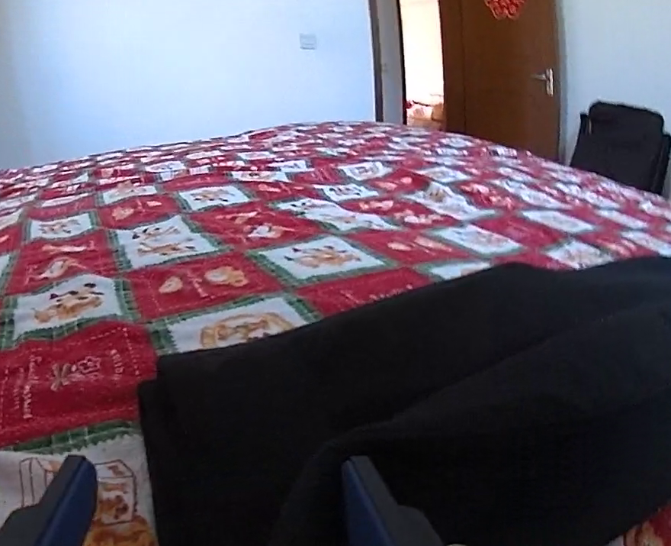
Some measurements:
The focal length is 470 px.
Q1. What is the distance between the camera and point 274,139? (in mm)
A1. about 1316 mm

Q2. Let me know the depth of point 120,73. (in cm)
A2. about 201 cm

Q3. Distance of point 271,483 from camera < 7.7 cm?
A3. no

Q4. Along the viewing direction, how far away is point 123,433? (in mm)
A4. about 167 mm

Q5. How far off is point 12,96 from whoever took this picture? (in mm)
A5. about 1748 mm

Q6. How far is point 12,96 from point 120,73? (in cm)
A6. about 55 cm

